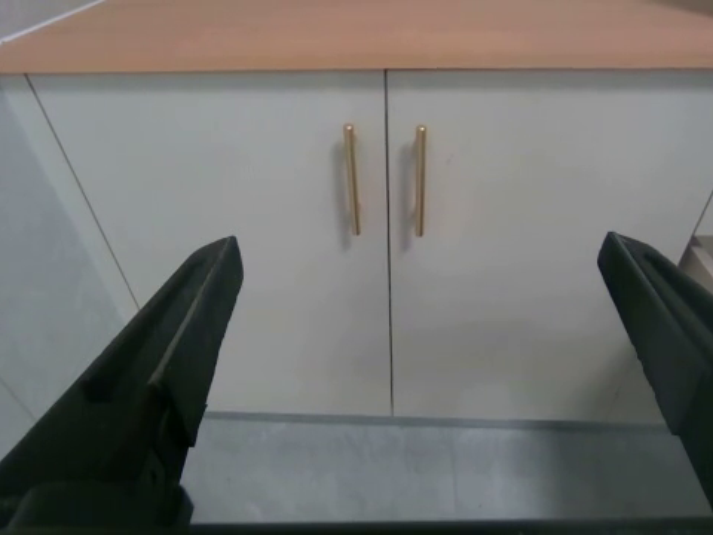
Prompt: pixel (511, 370) or pixel (621, 193) nearer to camera
Response: Pixel (621, 193).

Prompt: How long would a straight line from pixel (208, 437) to pixel (363, 500) be?
Response: Roughly 352 mm.

Prompt: Compared with pixel (363, 500), is pixel (324, 247) closer to the camera? Write 1 for yes and 0 for no.
Response: 1

Prompt: Measure pixel (556, 485) to pixel (621, 193), straight line.
Response: Roughly 611 mm.

Prompt: At what distance from the camera does pixel (556, 485) appear?
Response: Roughly 906 mm.

Prompt: Determine whether pixel (208, 437) is located at a distance greater than 600 mm from the camera. Write 1 for yes and 0 for no.
Response: 1

